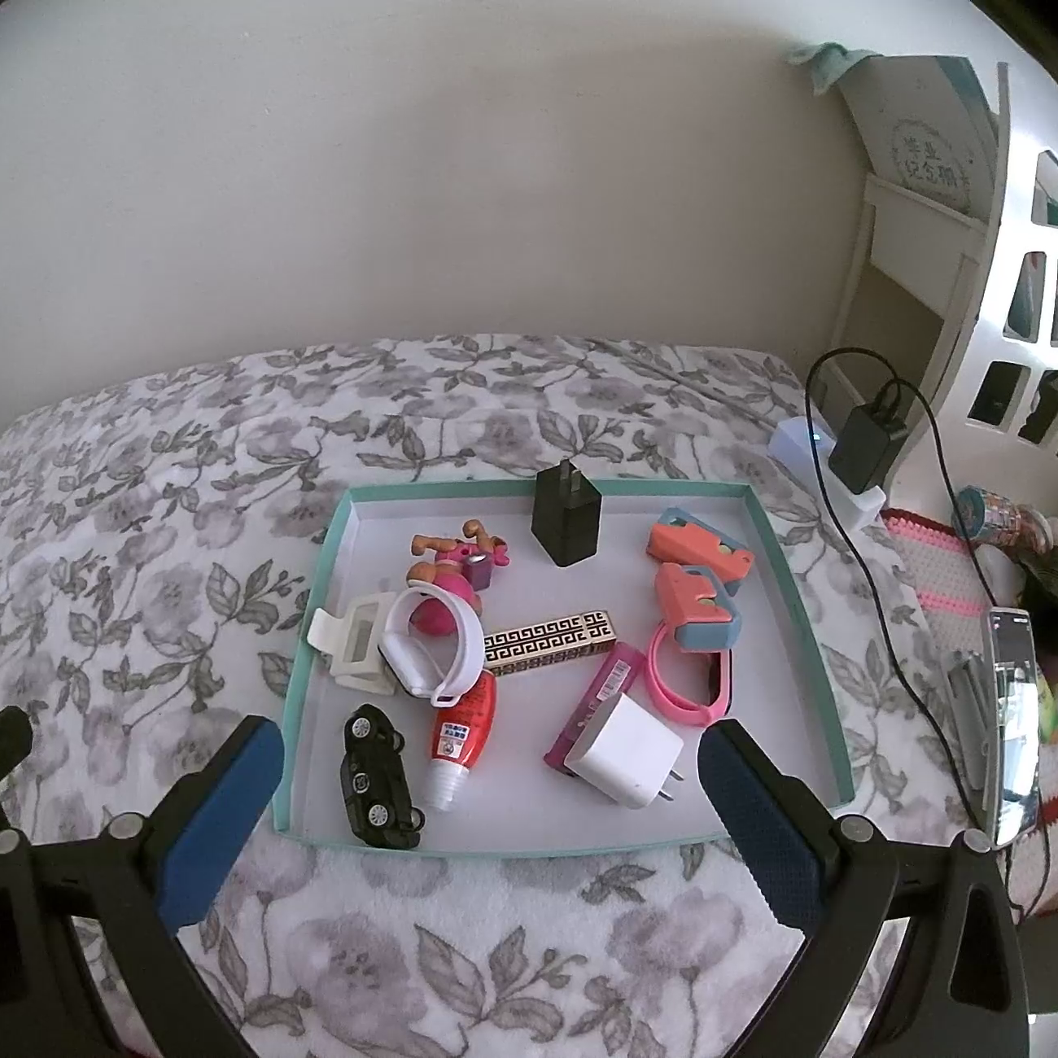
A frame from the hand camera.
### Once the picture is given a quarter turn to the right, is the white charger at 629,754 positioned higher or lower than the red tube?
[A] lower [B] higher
[A] lower

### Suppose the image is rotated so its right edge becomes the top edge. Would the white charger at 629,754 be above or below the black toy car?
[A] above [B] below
[A] above

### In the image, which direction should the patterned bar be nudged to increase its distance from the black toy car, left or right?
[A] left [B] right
[B] right

